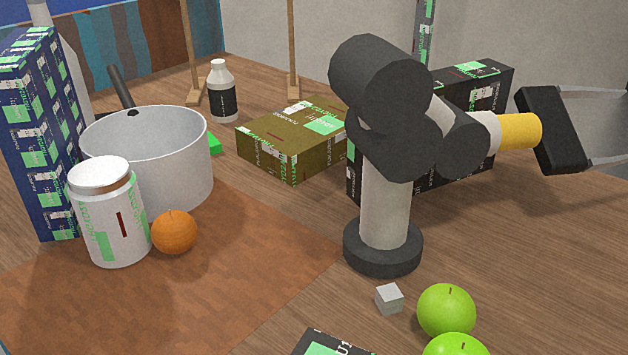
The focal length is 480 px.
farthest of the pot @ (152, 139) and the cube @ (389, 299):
The pot.
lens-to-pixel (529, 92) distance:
72.5cm.
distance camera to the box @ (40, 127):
63.6cm.
